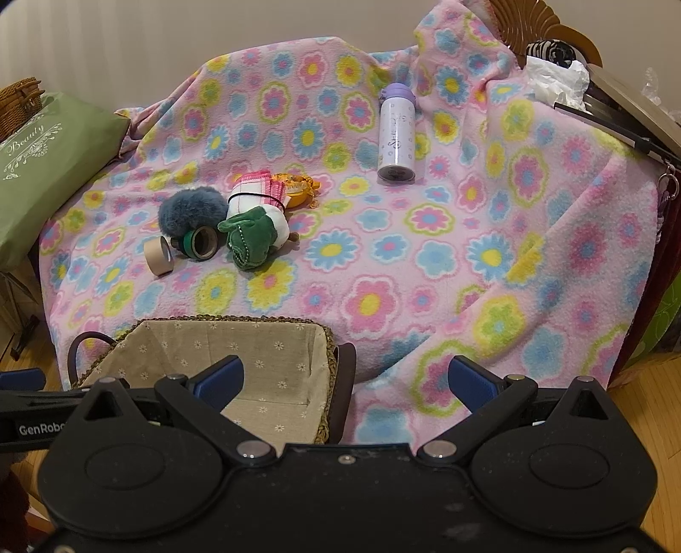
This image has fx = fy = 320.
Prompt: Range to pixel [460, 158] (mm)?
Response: 476mm

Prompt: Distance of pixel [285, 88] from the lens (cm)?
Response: 51.6cm

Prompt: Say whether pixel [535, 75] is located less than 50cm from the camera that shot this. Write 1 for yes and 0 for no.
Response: 1

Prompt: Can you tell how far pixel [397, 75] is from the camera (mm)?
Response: 520mm

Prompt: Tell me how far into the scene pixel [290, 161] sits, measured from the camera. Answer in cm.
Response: 56.3cm

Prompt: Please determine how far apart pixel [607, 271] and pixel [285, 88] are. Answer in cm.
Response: 58.2cm

